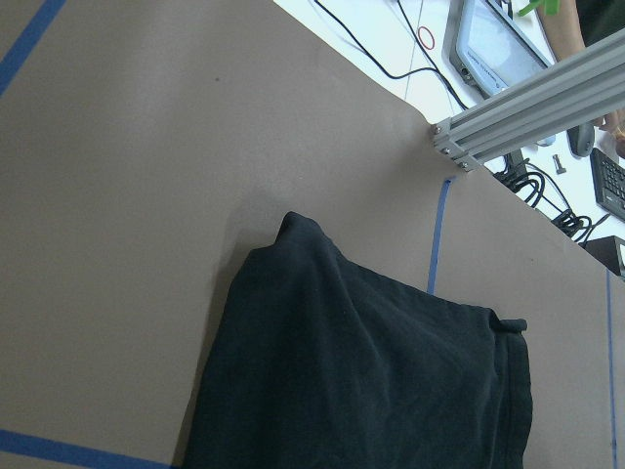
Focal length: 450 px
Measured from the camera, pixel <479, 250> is 53.7 cm away.
